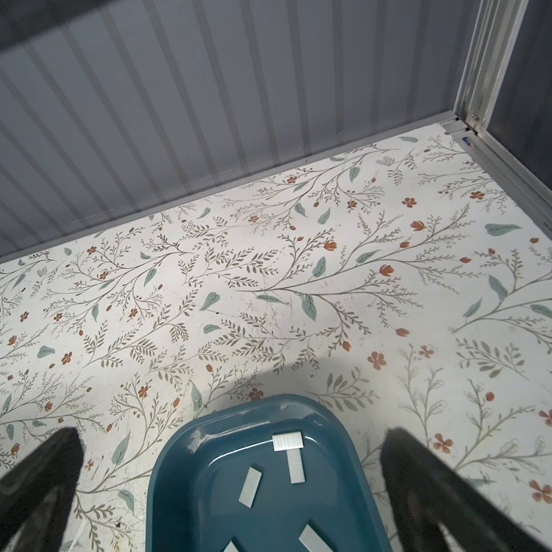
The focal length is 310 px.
In the left-right direction, the blue tray seen at (198,516) is displaced from the claw by 2.8 cm to the left.
Aligning the fingers with the blue tray seen at (198,516), as seen in the wrist camera, takes a vertical move of 22.2 cm down.
Measured from the camera, the blue tray seen at (198,516) is 27.7 cm away.
